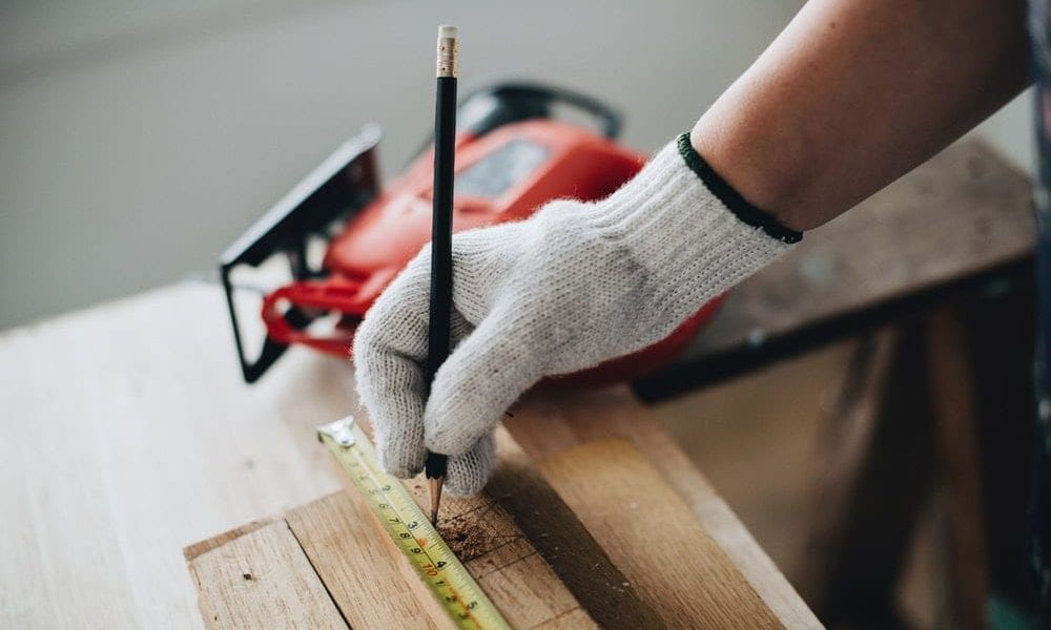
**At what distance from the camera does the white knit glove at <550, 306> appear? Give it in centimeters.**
51.8

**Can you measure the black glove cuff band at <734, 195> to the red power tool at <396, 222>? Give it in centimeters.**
18.8

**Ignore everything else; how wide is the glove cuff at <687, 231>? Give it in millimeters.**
65

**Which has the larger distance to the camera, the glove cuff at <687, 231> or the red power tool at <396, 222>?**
red power tool

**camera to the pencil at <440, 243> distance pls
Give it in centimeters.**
51.1

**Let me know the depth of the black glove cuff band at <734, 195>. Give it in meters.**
0.521

